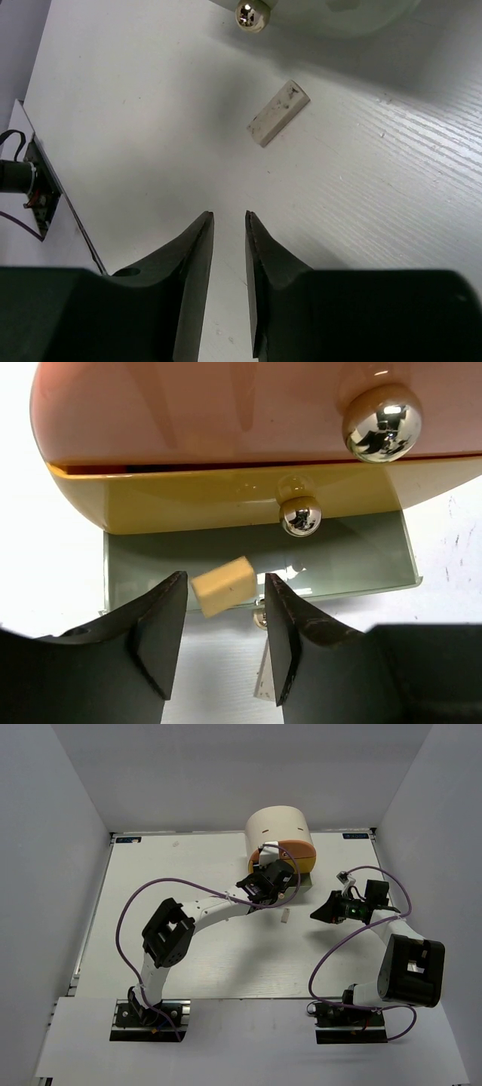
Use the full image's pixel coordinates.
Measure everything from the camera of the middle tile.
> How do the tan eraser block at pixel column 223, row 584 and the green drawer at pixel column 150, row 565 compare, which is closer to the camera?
tan eraser block
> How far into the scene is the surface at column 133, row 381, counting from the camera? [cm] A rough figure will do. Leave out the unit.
7
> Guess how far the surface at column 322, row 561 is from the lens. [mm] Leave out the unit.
206
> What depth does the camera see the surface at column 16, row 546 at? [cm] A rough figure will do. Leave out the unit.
26
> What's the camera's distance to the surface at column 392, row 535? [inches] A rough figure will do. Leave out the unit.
9
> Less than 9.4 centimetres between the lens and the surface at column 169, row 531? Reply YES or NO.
NO
